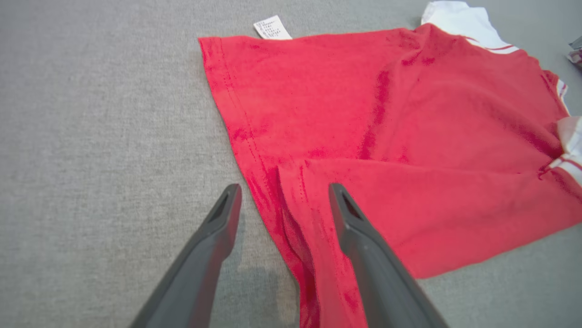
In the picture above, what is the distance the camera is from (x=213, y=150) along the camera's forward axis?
0.510 ft

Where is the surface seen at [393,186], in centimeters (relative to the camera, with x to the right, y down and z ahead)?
(7.1, 1.9, 15.5)

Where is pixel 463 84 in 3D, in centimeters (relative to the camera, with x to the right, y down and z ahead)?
(16.7, -7.2, 21.2)

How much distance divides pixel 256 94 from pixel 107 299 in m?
0.154

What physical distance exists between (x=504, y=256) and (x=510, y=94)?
166mm

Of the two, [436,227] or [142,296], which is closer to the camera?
[142,296]

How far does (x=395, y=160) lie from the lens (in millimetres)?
172

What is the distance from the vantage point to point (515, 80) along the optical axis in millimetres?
246

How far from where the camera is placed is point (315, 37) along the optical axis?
20.9cm

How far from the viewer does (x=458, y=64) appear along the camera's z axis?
231 millimetres

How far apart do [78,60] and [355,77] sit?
8.87 inches

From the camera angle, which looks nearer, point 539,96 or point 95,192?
point 95,192

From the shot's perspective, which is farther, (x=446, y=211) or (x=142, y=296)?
(x=446, y=211)

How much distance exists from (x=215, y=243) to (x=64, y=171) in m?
0.130

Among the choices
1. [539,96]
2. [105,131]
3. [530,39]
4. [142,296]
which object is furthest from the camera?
[530,39]

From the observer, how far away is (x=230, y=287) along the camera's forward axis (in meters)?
0.129

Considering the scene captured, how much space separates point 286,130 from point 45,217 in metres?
0.153

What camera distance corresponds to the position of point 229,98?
6.62 inches

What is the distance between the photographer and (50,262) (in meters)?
0.114

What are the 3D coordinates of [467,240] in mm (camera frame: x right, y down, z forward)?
(133, 61, 166)

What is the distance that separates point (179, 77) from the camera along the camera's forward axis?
175mm

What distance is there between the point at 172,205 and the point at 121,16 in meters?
0.187

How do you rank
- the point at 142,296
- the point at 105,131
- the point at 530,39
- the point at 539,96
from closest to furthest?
the point at 142,296, the point at 105,131, the point at 539,96, the point at 530,39
